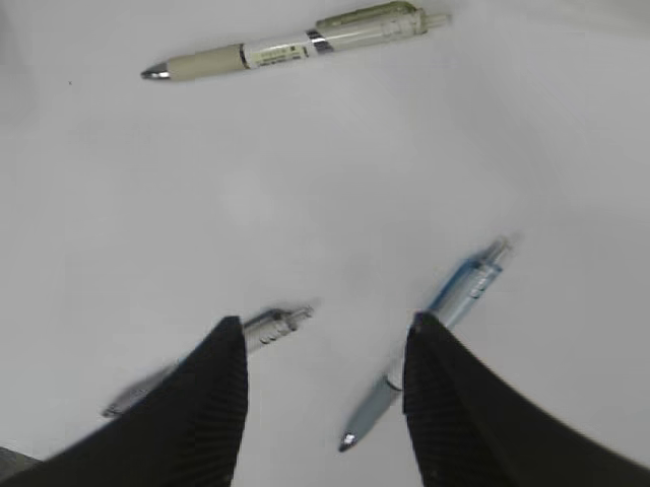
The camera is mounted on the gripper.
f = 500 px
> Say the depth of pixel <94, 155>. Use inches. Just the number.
10.6
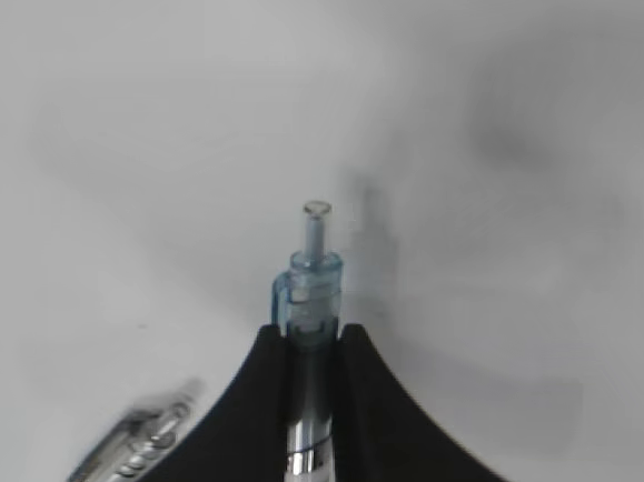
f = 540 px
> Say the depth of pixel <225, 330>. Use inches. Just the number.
6.0
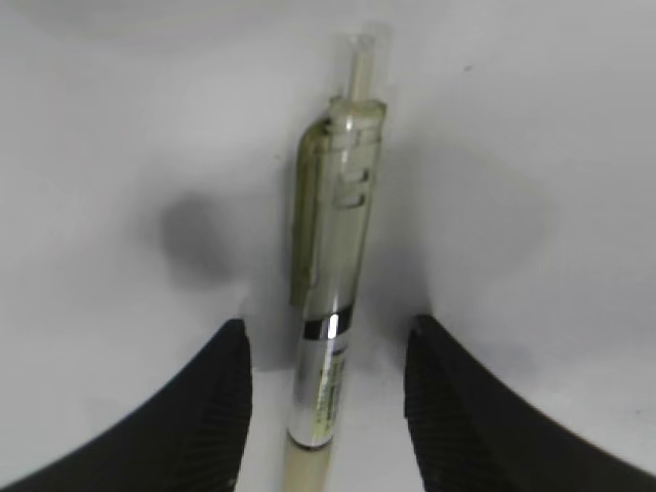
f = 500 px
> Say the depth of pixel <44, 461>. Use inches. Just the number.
6.1
